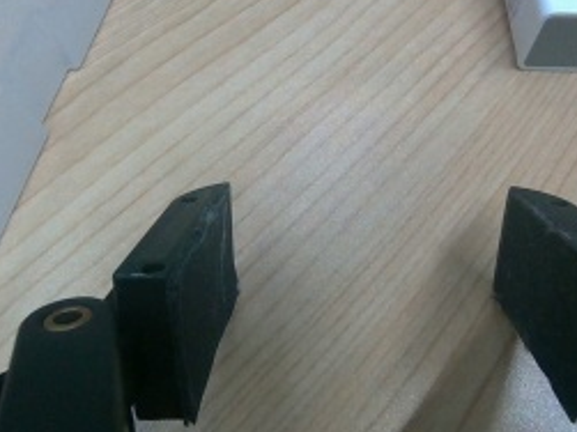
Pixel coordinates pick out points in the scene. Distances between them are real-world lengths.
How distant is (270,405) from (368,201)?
0.162 feet

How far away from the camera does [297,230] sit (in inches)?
4.44

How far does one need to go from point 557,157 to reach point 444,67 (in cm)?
3.8

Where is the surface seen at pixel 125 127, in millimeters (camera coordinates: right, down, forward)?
(-41, -23, 129)

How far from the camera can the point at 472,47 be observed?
137mm

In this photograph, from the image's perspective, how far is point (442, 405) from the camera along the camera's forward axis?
0.307ft

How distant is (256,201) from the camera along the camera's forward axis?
0.384ft

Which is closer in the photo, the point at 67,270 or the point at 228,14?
the point at 67,270

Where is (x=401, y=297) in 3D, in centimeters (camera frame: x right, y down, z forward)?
(2.4, 1.7, 10.4)

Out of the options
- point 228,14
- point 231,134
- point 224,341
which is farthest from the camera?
point 228,14

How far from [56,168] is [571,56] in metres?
0.13

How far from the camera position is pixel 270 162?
0.12 meters

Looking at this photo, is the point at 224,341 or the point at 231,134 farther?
the point at 231,134

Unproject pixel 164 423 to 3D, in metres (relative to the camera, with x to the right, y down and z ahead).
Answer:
(-0.023, 0.039, 0.096)

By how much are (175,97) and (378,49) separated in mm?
57

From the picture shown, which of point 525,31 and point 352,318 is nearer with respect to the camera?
point 352,318

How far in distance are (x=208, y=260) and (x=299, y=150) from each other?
0.175 ft

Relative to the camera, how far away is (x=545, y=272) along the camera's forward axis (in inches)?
2.92

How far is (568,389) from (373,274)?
4.5 cm

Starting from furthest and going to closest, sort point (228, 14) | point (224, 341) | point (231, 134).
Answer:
point (228, 14)
point (231, 134)
point (224, 341)

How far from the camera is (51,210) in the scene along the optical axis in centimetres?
11.9

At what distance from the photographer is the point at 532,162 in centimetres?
11.8

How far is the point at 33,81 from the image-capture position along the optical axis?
0.14 metres
